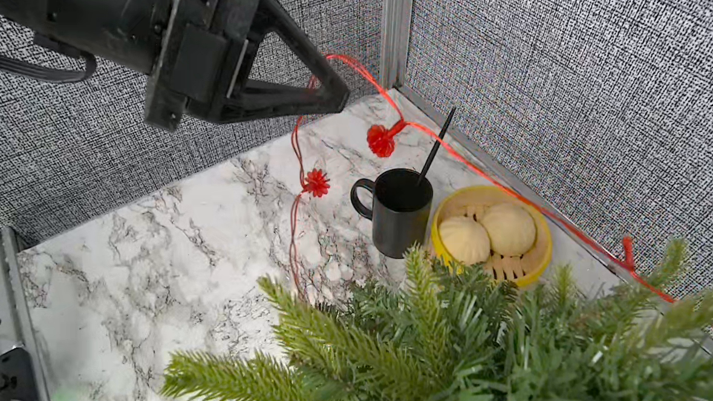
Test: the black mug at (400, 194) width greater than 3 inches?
Yes.
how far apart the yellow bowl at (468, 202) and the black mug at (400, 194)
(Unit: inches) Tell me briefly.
Best guess: 4.3 inches.
